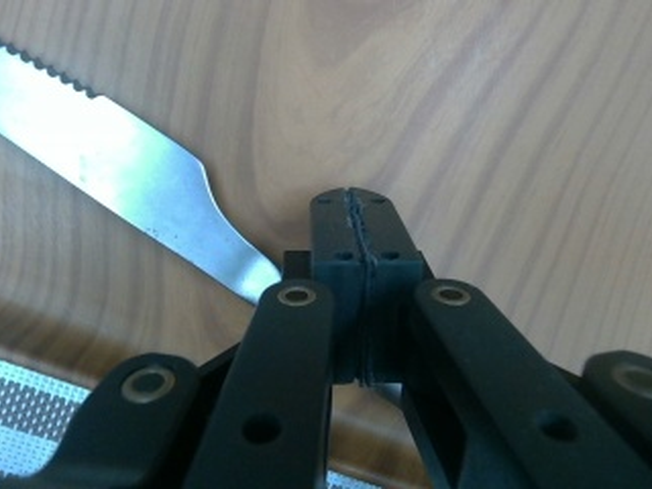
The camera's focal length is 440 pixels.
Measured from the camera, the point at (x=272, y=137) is 107 millimetres away.
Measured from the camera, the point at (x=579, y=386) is 62 millimetres away.
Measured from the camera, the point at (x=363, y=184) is 111 millimetres away.
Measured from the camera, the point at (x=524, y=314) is 120 millimetres away.
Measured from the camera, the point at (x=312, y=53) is 106 millimetres away.
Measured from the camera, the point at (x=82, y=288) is 104 millimetres away.
